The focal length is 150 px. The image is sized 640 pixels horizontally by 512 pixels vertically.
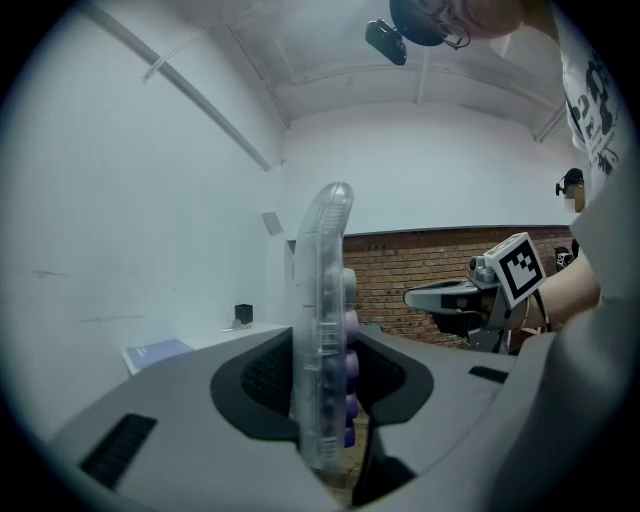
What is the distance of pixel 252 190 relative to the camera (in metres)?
1.280

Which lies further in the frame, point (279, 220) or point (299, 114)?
point (299, 114)

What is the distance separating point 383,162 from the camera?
4.638 ft

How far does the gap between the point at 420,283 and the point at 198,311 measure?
1.825 metres

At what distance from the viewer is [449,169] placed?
4.089ft

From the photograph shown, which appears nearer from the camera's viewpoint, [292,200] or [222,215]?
[222,215]

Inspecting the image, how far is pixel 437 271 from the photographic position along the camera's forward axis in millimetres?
1312

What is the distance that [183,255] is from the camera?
66.5 centimetres

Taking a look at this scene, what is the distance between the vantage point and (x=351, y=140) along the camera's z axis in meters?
1.520

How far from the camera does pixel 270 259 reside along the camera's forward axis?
4.898ft

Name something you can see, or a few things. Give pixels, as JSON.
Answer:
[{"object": "calculator", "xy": [322, 330]}]

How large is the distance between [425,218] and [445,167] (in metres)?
0.721

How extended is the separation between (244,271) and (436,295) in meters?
1.244

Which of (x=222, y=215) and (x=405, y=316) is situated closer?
(x=222, y=215)

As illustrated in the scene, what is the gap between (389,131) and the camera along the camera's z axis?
1430 mm

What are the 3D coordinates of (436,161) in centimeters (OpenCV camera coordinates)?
(129.3, -104.4, 128.3)

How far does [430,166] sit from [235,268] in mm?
2144

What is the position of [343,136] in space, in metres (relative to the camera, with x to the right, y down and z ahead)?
(0.276, -1.439, 1.551)
